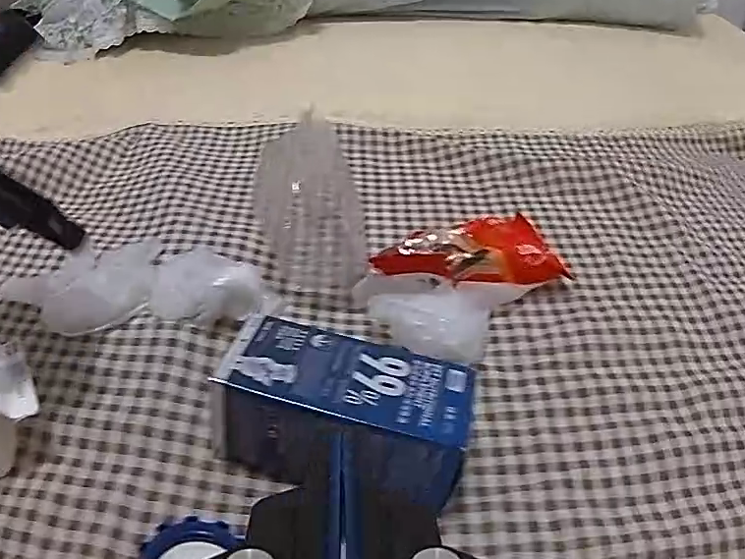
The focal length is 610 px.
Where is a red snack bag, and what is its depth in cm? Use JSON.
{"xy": [491, 249], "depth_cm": 44.4}
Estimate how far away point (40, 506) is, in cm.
29.0
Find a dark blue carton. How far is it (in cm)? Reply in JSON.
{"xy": [289, 386], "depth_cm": 29.7}
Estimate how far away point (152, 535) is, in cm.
28.2
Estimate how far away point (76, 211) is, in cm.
53.7
